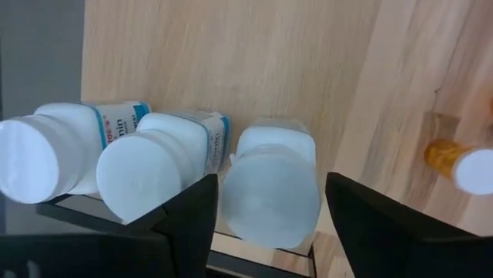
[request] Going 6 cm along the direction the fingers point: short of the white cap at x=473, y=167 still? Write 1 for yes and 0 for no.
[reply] 1
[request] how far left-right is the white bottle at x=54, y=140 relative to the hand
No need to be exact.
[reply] It's 4 in left.
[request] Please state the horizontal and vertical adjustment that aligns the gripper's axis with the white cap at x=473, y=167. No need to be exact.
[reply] You'd move 8 in right and 2 in down.
